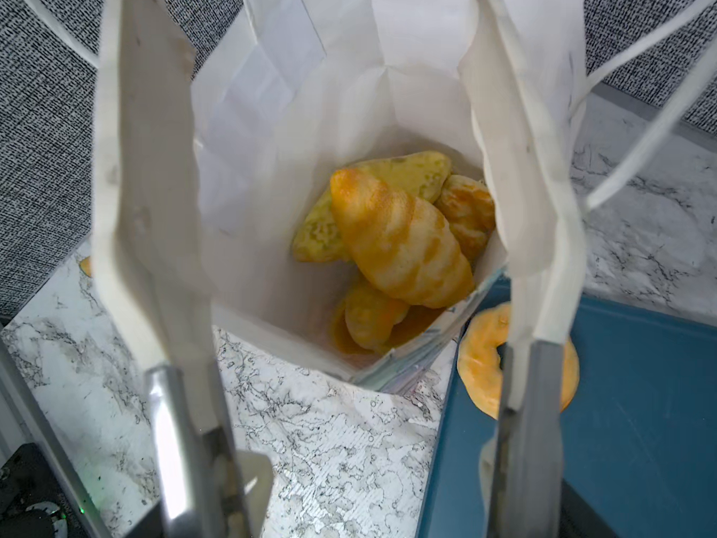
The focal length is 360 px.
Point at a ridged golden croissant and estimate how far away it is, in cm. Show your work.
Position in the image: (398, 239)
Opposite edges: (363, 171), (435, 307)
Size in pixels = sqrt((435 - 363)**2 + (307 - 171)**2) = 154 px
Physical size ~ 10.3 cm
Depth = focal length * physical size / size in pixels = 360 * 10.3 / 154 = 24.1 cm
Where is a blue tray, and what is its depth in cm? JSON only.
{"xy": [676, 430], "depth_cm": 30.8}
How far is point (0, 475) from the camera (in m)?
0.406
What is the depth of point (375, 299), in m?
0.267
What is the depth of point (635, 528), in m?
0.295
